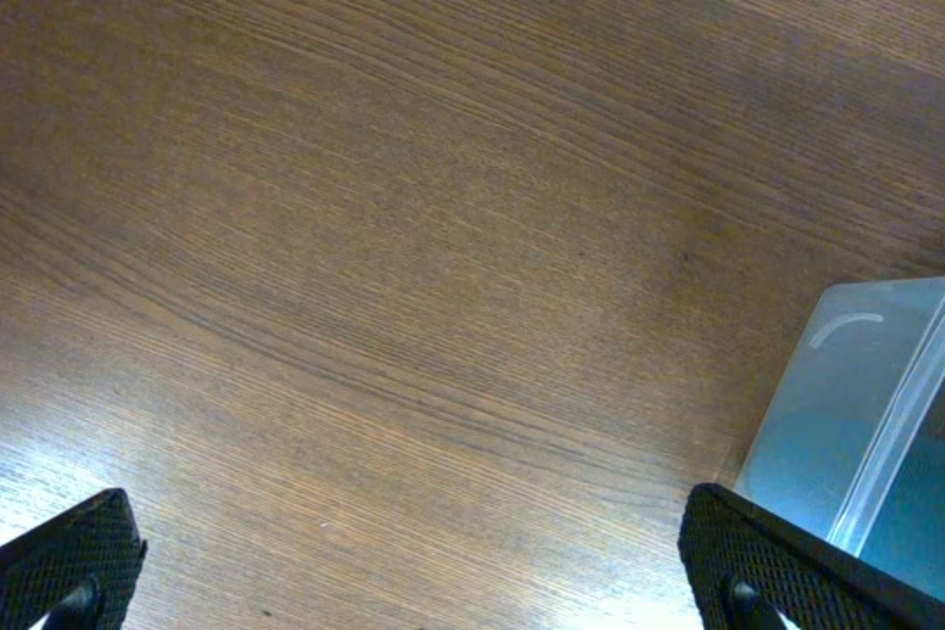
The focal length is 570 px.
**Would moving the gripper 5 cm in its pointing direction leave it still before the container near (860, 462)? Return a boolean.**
True

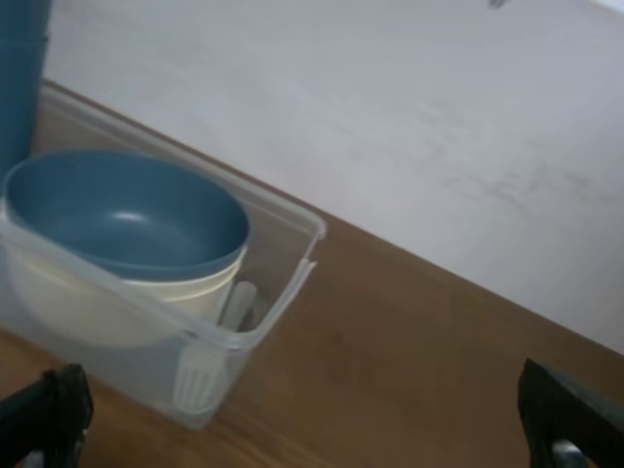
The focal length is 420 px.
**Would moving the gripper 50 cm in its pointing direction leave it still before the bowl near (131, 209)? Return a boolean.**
False

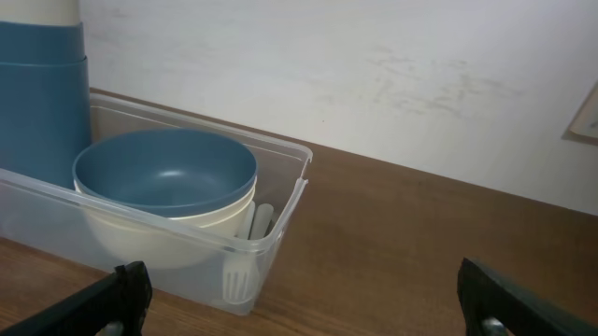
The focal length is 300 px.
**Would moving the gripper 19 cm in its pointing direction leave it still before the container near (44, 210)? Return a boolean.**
False

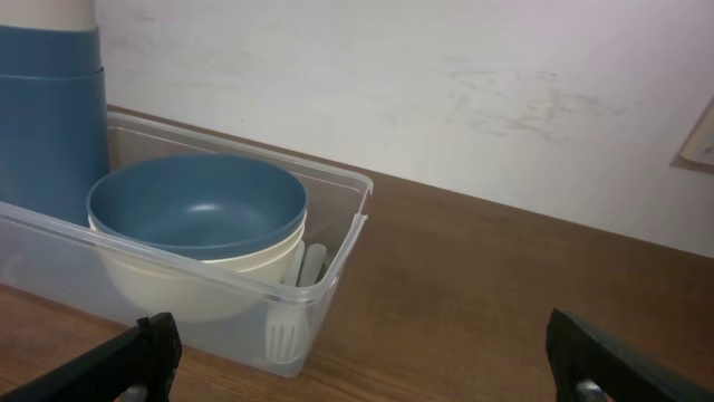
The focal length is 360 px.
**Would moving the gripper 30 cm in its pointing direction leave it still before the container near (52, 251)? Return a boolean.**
False

